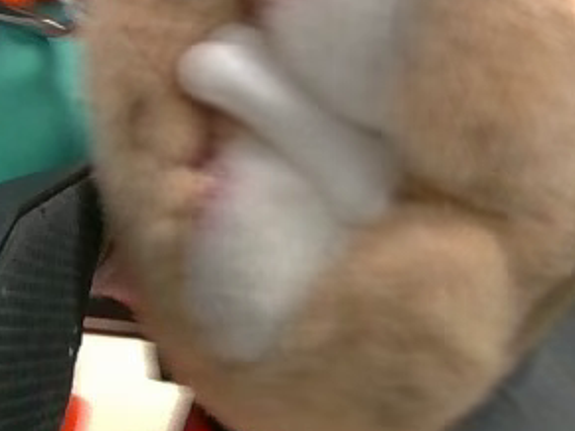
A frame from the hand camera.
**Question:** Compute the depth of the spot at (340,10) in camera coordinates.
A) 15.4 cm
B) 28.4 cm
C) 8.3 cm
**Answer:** C)

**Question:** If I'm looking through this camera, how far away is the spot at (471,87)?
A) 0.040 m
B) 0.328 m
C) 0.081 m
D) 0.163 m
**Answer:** C)

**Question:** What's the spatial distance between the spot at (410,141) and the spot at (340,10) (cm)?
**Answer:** 1.6 cm.

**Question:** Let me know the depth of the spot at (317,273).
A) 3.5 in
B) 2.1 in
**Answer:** A)

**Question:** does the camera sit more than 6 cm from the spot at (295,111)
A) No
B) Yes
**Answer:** B)

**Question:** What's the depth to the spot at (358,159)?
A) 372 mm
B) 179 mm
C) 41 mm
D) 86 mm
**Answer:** D)

